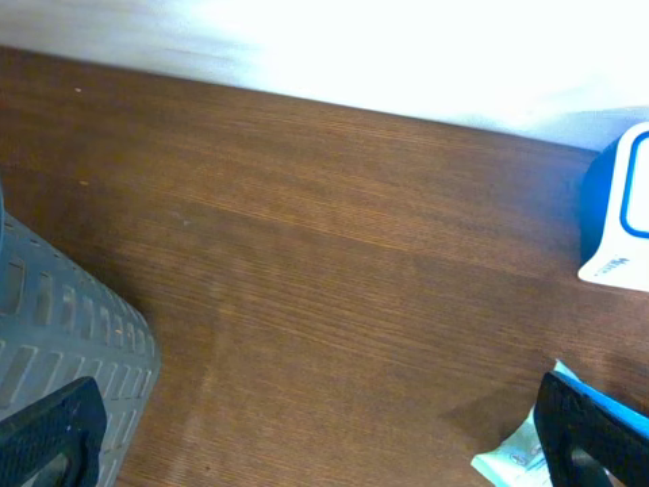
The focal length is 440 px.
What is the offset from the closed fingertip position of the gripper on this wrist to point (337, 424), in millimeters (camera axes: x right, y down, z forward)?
(12, 121, 280)

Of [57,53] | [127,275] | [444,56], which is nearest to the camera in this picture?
[444,56]

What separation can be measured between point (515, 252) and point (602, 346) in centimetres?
10.9

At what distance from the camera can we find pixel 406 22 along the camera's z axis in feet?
1.219

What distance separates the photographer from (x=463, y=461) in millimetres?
360

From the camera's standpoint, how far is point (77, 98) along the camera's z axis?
0.515m

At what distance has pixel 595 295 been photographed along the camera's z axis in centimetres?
40.0

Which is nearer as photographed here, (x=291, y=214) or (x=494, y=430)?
(x=494, y=430)

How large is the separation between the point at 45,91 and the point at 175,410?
0.411 meters

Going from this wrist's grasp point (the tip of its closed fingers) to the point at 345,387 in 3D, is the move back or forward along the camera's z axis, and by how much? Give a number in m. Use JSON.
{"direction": "forward", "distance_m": 0.290}

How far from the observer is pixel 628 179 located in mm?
354

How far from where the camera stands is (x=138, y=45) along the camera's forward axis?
48.8 cm

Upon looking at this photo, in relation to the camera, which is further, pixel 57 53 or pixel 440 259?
pixel 57 53

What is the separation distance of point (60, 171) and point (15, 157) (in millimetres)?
61

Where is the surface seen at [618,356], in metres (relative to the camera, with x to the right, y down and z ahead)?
(0.257, 0.099, 0.380)

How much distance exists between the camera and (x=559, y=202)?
17.07 inches

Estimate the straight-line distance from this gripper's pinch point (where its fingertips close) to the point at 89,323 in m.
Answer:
0.208

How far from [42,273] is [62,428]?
0.527 feet

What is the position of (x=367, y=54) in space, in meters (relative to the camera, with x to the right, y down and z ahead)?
(0.040, -0.179, 0.416)

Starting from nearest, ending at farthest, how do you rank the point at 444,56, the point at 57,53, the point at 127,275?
the point at 444,56 < the point at 127,275 < the point at 57,53

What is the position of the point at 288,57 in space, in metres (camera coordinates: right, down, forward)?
(-0.036, -0.189, 0.447)

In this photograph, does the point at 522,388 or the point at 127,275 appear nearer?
the point at 522,388

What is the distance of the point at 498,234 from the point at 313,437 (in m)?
0.255

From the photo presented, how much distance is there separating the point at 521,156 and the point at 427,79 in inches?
5.02

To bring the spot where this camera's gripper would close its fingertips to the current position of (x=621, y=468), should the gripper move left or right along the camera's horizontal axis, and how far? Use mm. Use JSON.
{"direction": "right", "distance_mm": 48}

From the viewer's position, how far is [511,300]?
1.321 feet

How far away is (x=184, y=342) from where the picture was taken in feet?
1.337
